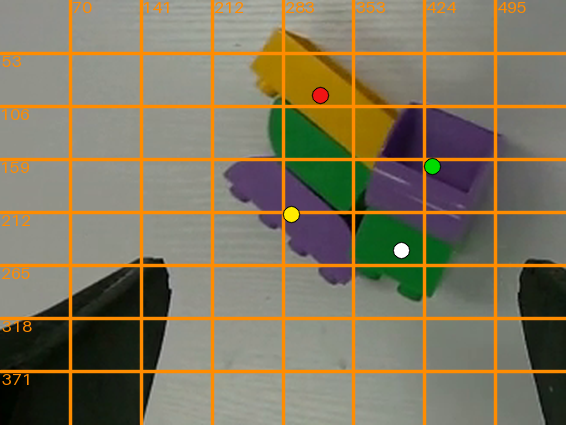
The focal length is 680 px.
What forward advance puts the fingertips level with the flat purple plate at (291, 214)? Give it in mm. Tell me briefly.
About 72 millimetres.

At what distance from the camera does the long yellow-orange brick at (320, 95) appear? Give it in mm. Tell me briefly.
Estimated at 243 millimetres.

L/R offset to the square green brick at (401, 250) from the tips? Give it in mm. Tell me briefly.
Close to 20 millimetres to the right.

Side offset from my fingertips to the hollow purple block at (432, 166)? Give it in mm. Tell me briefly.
Probably 28 millimetres to the right.

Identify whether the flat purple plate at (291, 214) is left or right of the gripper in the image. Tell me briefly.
Left, as far as I can tell.

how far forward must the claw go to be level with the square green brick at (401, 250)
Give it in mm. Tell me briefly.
The square green brick at (401, 250): 46 millimetres.

